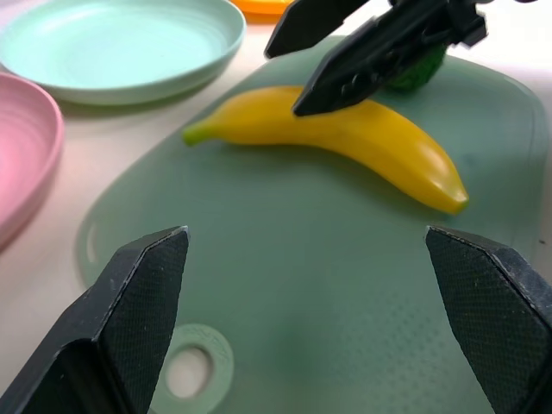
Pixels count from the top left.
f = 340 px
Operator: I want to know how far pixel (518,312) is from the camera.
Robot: 6.2 centimeters
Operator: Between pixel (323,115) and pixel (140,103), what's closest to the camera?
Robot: Pixel (323,115)
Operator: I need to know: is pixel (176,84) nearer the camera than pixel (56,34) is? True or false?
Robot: True
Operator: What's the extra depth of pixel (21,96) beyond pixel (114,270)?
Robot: 15.8 centimeters
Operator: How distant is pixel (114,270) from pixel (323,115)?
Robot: 14.5 centimeters
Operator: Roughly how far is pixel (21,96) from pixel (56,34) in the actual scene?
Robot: 11.4 centimeters
